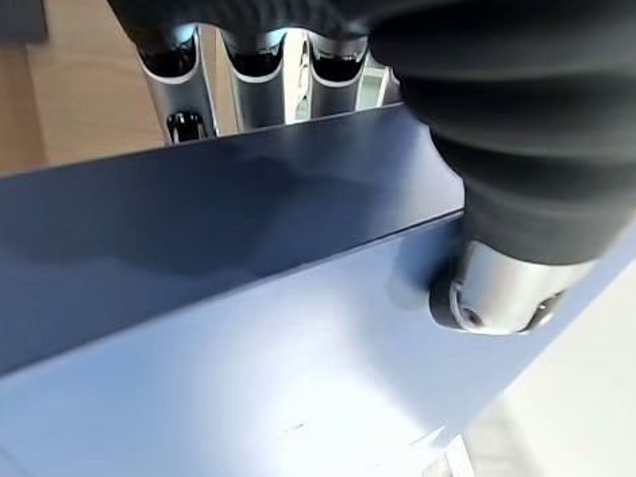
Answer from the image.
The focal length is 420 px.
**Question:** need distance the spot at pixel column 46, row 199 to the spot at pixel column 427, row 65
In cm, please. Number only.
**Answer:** 7

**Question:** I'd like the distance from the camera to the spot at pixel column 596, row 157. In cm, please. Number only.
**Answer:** 7

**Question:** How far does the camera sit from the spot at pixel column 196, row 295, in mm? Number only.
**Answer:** 71

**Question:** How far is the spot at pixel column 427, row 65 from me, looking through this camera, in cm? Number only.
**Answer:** 7

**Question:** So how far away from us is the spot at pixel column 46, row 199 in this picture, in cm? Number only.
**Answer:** 8

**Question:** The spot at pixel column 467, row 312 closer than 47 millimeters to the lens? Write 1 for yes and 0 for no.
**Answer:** 0

